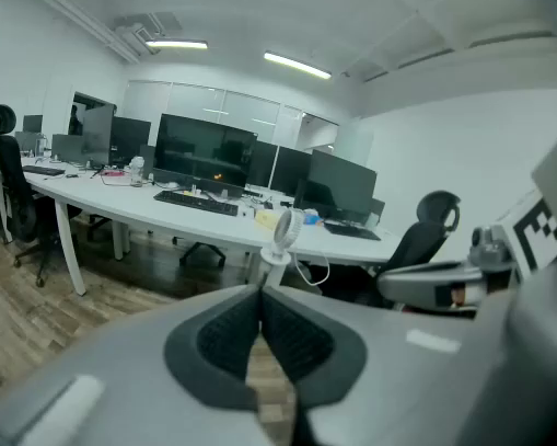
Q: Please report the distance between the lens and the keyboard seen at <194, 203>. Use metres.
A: 0.764 metres
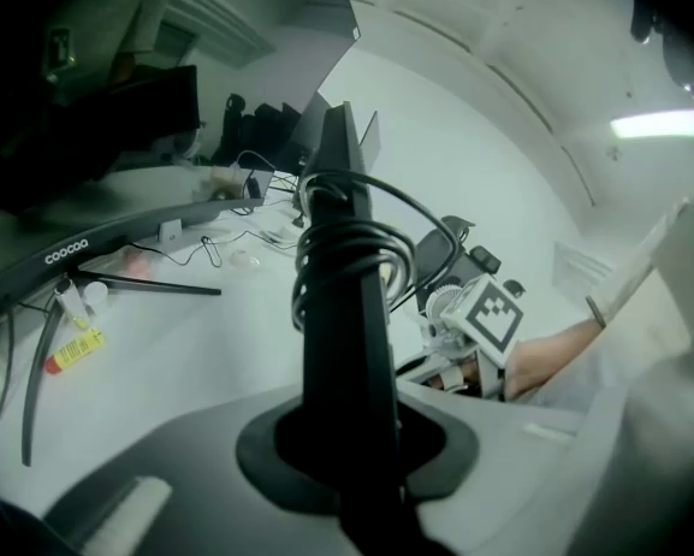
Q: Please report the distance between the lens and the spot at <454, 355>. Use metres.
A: 0.142 metres
